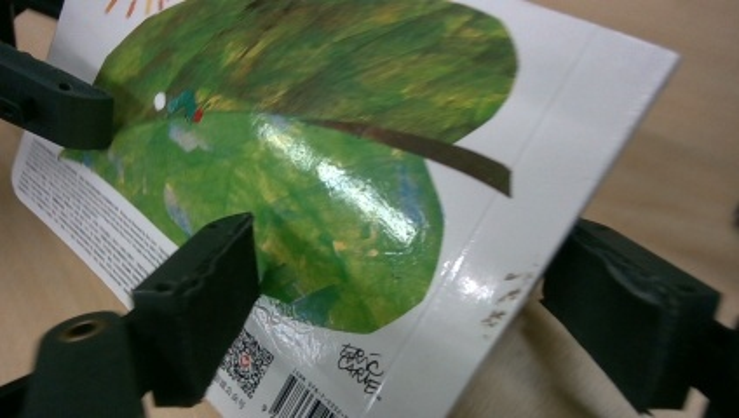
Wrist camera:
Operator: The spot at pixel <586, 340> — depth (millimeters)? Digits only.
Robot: 82
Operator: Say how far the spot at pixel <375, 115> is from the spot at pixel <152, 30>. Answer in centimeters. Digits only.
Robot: 7.5
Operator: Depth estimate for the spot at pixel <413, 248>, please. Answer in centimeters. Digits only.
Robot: 8.8
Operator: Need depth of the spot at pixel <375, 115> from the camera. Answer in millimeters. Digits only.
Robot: 80
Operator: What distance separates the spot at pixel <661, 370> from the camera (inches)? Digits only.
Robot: 2.6
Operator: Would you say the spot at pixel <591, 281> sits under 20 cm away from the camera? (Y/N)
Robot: Y
